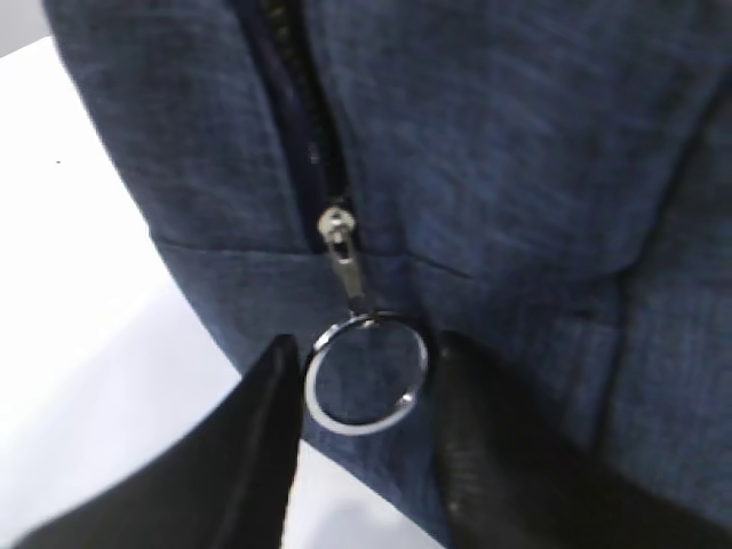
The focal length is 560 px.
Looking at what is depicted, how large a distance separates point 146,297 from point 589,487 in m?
0.229

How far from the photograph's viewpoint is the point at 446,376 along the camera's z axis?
0.101 metres

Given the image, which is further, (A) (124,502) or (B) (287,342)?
(B) (287,342)

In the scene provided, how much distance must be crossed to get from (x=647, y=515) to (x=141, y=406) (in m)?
0.191

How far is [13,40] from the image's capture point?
0.604 meters

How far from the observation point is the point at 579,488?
67mm

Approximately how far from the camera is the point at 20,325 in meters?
0.265

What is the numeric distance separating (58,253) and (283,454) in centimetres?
25.9

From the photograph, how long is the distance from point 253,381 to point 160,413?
0.128 meters

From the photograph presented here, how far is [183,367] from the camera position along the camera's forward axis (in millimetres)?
221

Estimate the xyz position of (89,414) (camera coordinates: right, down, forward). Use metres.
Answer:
(-0.106, 0.061, 0.215)

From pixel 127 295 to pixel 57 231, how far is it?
0.089m

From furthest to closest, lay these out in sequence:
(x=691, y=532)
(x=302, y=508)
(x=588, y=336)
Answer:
(x=302, y=508) → (x=588, y=336) → (x=691, y=532)

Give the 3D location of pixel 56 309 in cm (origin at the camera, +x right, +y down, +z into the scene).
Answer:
(-14.7, 2.6, 26.7)

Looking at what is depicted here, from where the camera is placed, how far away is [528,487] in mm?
68

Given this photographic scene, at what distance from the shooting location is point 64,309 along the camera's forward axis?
266 mm

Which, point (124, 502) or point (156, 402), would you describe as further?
point (156, 402)

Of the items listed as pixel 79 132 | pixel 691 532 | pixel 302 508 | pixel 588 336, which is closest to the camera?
pixel 691 532

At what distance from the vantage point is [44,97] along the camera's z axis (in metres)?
0.474

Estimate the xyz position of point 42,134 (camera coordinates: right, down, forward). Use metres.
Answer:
(-0.242, -0.089, 0.420)

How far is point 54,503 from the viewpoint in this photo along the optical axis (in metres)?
0.191

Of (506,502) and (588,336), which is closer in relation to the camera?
(506,502)
